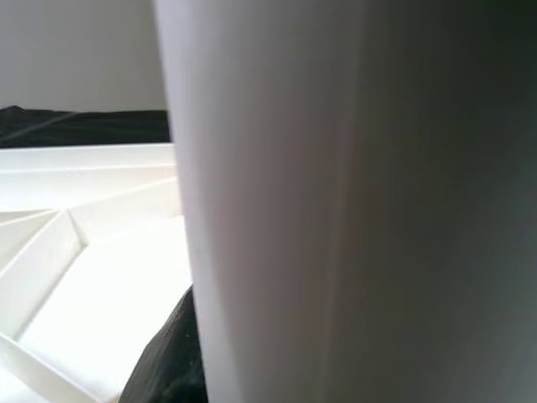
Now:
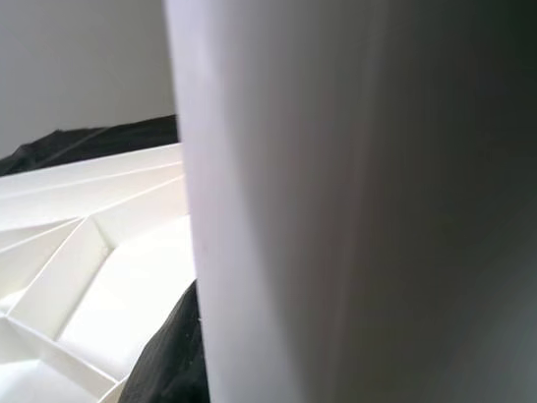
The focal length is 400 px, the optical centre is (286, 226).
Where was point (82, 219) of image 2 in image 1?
[58, 211]
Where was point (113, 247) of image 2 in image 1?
[86, 244]
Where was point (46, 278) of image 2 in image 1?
[17, 270]
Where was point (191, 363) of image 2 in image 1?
on the gripper
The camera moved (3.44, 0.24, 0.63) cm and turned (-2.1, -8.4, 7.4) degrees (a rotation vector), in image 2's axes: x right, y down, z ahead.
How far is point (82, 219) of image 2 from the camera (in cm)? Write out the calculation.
Match in image 1: (58, 211)
Lens distortion: small
With the camera's turn undone = (58, 211) rotated by (2.1, 8.4, -7.4) degrees = (129, 222)
Disparity in x = 129 - 82 = 47 px
Pixels from centre = 129 - 286 = -157 px
Depth = (focal length × move right - pixels from centre × move ahead) / disparity = (400 × 3.44 - (-157) × 0.63) / 47 = (1376 - (-98.91)) / 47 = 1474.91 / 47 = 31.4 cm
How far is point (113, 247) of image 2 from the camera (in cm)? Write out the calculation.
Match in image 1: (86, 244)
Lens distortion: small
With the camera's turn undone = (86, 244) rotated by (2.1, 8.4, -7.4) degrees = (158, 249)
Disparity in x = 158 - 113 = 45 px
Pixels from centre = 158 - 286 = -128 px
Depth = (focal length × move right - pixels from centre × move ahead) / disparity = (400 × 3.44 - (-128) × 0.63) / 45 = (1376 - (-80.64)) / 45 = 1456.64 / 45 = 32.4 cm
